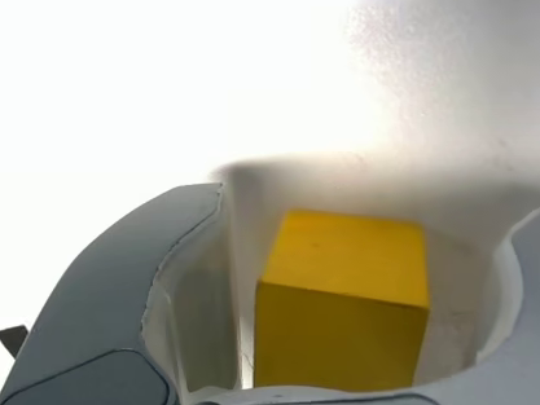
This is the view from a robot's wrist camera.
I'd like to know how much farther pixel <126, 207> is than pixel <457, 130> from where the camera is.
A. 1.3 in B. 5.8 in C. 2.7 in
A
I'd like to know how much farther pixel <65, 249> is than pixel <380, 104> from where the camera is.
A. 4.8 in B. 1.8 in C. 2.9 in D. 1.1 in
B
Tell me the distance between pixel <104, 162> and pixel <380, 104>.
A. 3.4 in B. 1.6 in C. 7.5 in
A
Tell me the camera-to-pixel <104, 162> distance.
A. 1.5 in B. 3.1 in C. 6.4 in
C
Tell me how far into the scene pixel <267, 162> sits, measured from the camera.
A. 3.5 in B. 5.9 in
B
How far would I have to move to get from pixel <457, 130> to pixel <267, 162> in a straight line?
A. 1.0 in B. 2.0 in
B
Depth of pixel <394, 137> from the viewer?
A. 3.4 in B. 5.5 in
B
